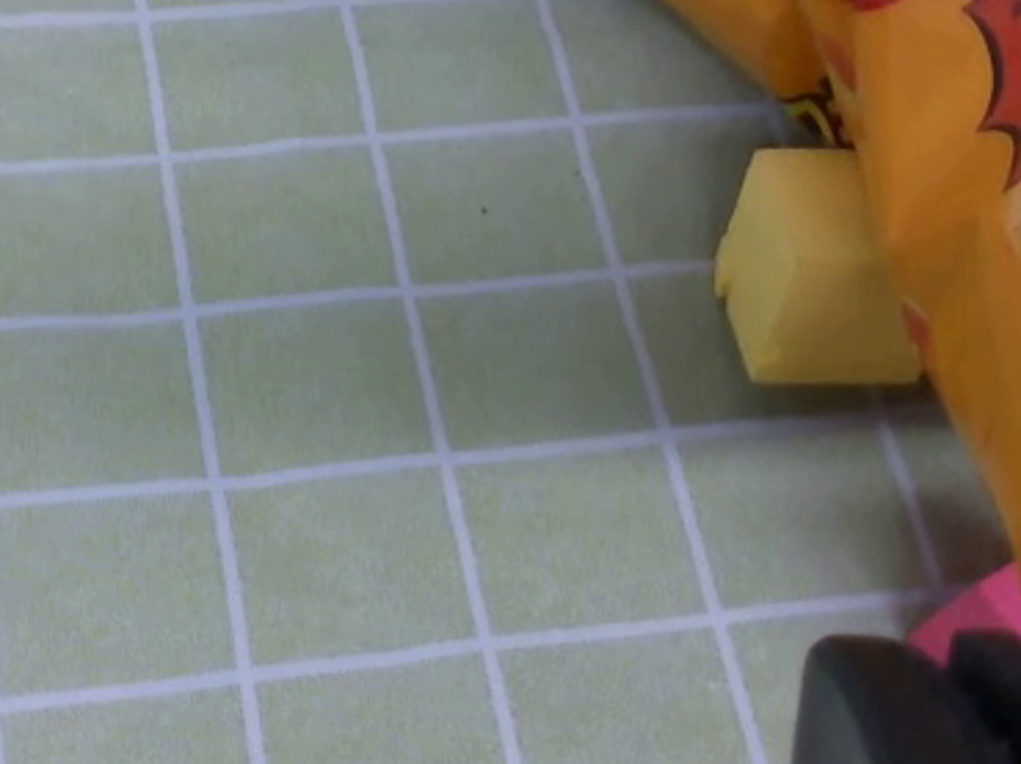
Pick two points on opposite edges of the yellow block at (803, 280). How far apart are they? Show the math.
Physical size: about 5.3 cm
Opposite edges: (760, 150), (838, 385)
Apparent size = sqrt((838 - 760)^2 + (385 - 150)^2) = 248 px
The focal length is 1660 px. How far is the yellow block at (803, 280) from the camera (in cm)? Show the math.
Depth = focal length * physical size / apparent size = 1660 * 5.3 / 248 = 35.5 cm
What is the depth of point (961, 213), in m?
0.285
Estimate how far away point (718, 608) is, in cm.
34.2
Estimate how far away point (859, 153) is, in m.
0.328
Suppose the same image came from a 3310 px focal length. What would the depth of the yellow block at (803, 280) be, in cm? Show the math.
Depth = focal length * physical size / apparent size = 3310 * 5.3 / 248 = 70.7 cm
